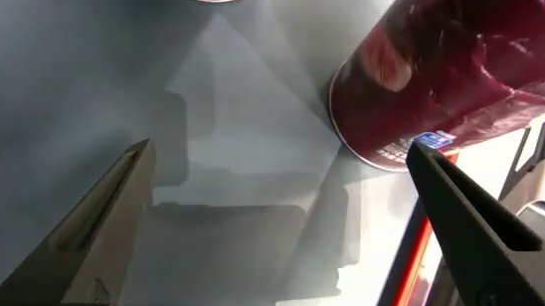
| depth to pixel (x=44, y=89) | 14 cm. |
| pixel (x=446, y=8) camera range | 9 cm. |
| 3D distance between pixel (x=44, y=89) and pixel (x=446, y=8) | 16 cm. |
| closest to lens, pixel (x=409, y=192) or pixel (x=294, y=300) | Pixel (x=294, y=300). |
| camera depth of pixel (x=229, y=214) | 14 cm. |
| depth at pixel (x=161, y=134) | 15 cm. |
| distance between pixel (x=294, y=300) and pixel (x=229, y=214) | 5 cm. |
